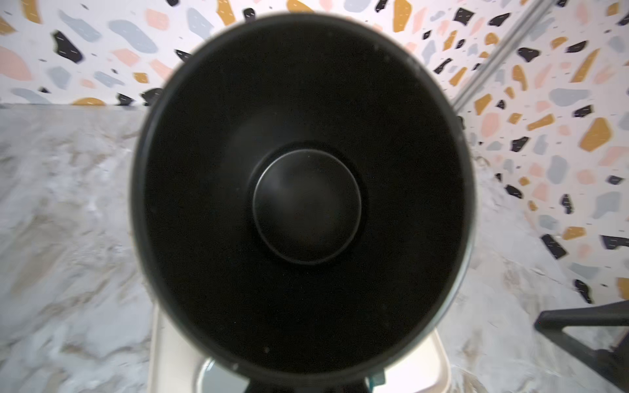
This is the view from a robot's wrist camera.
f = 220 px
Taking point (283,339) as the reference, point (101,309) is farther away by 200 millimetres.
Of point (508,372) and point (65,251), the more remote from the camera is point (508,372).
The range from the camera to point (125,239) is 306 millimetres.
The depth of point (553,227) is 534 millimetres.
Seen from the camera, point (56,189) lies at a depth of 315 millimetres.
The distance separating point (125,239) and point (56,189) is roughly 125 millimetres.
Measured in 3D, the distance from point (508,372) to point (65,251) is 659 millimetres.
